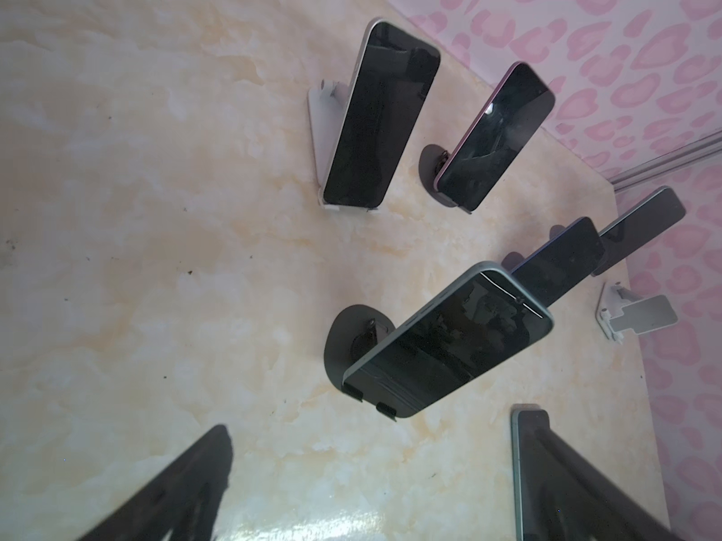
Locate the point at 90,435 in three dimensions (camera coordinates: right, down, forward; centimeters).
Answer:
(-16.9, 9.7, 19.9)

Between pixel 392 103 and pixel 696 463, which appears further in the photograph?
pixel 696 463

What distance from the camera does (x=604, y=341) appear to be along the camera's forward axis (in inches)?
21.48

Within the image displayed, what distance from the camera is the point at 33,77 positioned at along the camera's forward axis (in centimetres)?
22.4

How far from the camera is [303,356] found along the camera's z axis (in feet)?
0.895

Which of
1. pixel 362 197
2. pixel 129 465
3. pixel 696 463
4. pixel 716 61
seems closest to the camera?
pixel 129 465

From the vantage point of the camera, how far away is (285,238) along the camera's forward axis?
11.34 inches

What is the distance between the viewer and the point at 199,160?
266 millimetres

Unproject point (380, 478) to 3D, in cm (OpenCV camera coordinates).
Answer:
(1.9, 18.1, 28.3)

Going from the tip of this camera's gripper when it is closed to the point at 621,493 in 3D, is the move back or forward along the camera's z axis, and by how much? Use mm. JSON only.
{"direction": "back", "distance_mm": 31}

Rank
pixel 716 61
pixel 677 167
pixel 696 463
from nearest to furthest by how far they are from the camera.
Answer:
1. pixel 716 61
2. pixel 696 463
3. pixel 677 167

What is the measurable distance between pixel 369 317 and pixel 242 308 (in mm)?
120

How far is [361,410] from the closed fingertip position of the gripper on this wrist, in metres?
0.208

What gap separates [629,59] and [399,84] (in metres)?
0.529

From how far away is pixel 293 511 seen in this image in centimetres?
24.3

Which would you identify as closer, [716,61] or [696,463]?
[716,61]

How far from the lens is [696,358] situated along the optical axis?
1.913 feet

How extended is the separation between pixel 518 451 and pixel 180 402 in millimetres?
375

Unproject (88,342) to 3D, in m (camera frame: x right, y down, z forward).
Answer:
(-0.177, 0.044, 0.208)

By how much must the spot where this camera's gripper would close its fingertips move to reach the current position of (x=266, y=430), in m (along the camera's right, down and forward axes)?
(-0.079, 0.068, 0.153)

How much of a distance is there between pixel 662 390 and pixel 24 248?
989 millimetres

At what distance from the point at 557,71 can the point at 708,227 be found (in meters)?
0.466

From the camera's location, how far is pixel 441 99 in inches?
17.80

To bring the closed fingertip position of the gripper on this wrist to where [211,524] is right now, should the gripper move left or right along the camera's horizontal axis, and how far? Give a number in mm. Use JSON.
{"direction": "left", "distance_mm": 45}

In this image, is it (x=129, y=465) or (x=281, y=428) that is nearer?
(x=129, y=465)

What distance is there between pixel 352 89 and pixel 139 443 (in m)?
0.280

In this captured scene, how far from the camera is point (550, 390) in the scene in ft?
1.429
